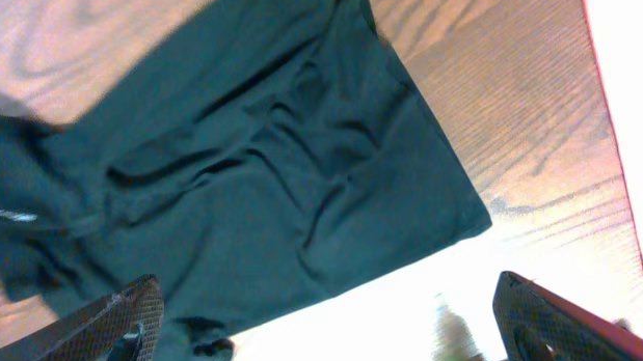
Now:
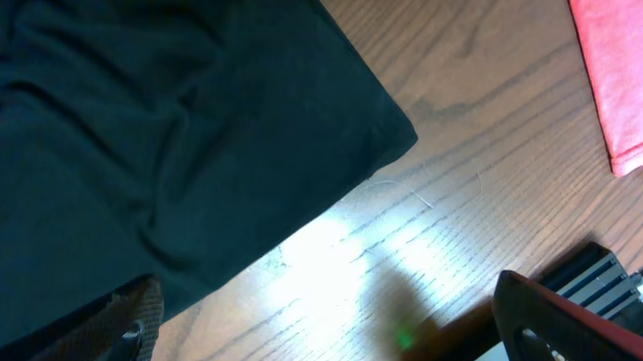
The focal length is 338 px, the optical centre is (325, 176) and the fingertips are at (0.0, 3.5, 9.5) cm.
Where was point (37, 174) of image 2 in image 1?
[246, 202]
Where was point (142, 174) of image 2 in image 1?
[308, 214]
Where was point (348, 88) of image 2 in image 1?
[449, 183]
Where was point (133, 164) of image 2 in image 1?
[304, 207]
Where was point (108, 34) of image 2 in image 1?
[309, 132]
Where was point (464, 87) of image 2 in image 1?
[531, 195]
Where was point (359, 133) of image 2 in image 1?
[452, 214]
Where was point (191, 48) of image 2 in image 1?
[360, 147]
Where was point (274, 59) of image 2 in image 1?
[406, 158]
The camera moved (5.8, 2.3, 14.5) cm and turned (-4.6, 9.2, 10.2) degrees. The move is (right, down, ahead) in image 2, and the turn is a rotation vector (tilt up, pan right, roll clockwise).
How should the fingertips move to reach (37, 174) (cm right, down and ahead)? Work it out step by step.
Match in image 1: (246, 202)
Lens distortion: small
Without the rotation = (246, 202) rotated by (4.6, -9.2, -10.2) degrees = (191, 195)
Shift in x = 191 - 37 = 154 px
Pixels from centre = 191 - 325 = -134 px
Depth = (focal length * move right - pixels from centre * move ahead) / shift = (338 * 5.8 - (-134) * 14.5) / 154 = (1960.4 - (-1943)) / 154 = 3903.4 / 154 = 25.3 cm
Right of the camera ≈ -21.8 cm
Down from the camera ≈ -0.2 cm
From the fingertips = (right, down, depth) - fingertips = (-21.8, -0.2, 25.3) - (0.0, 3.5, 9.5) = (-21.8, -3.7, 15.8) cm
Would the fingertips close on that exact spot? no
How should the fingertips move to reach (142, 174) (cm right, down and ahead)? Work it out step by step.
Match in image 1: (308, 214)
Lens distortion: small
Without the rotation = (308, 214) rotated by (4.6, -9.2, -10.2) degrees = (258, 195)
Shift in x = 258 - 142 = 116 px
Pixels from centre = 258 - 325 = -67 px
Depth = (focal length * move right - pixels from centre * move ahead) / shift = (338 * 5.8 - (-67) * 14.5) / 116 = (1960.4 - (-971.5)) / 116 = 2931.9 / 116 = 25.3 cm
Right of the camera = (x - centre x) * depth / focal length = (142 - 325) * 25.3 / 338 = -13.7 cm
Down from the camera = (y - centre y) * depth / focal length = (174 - 176) * 25.3 / 338 = -0.1 cm
From the fingertips = (right, down, depth) - fingertips = (-13.7, -0.1, 25.3) - (0.0, 3.5, 9.5) = (-13.7, -3.6, 15.8) cm
Would the fingertips close on that exact spot? no
